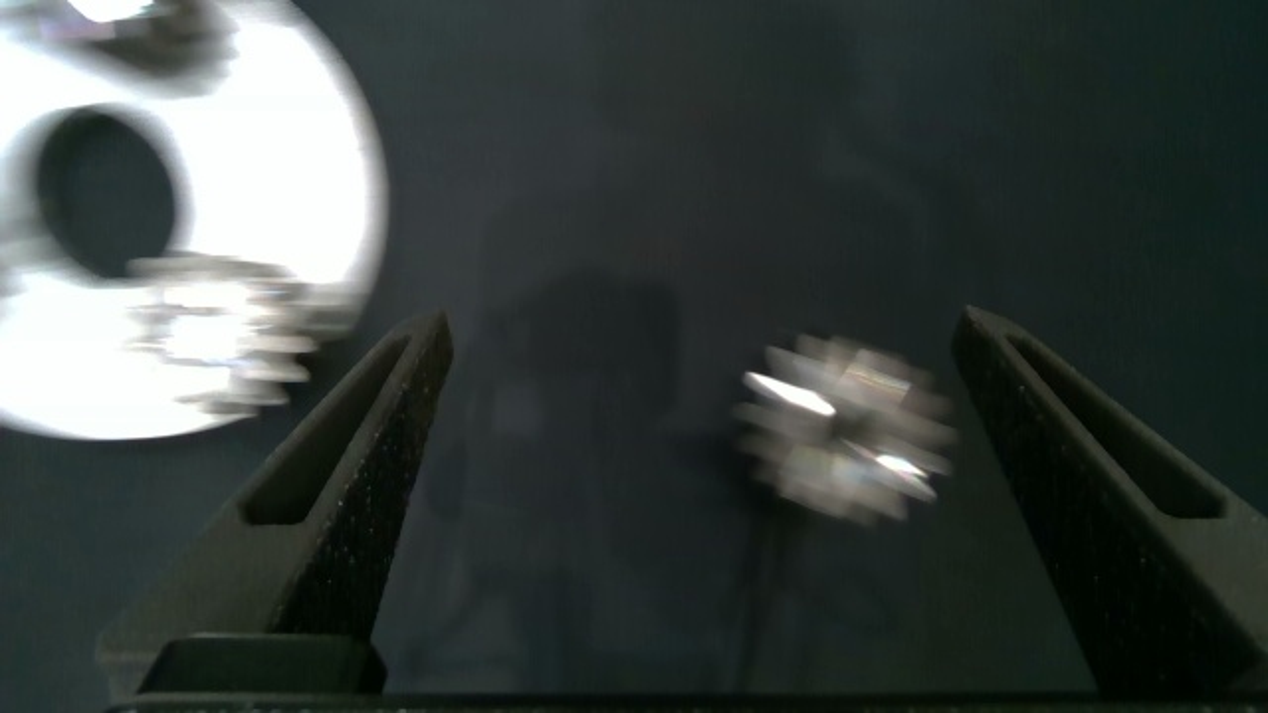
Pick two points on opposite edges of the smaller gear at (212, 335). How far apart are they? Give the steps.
True size ≈ 4.5 cm
Edges: (141, 337), (303, 333)
Size in the image = √((303 − 141)² + (337 − 333)²) = 162 px
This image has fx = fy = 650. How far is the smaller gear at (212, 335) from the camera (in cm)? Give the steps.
Depth = focal length × true size ÷ size in the image = 650 × 4.5 ÷ 162 = 18.1 cm
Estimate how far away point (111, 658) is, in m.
0.061
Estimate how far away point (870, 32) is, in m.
0.194
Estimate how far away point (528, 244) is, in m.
0.193
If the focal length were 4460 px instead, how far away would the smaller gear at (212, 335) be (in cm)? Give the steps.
Depth = focal length × true size ÷ size in the image = 4460 × 4.5 ÷ 162 = 123.9 cm
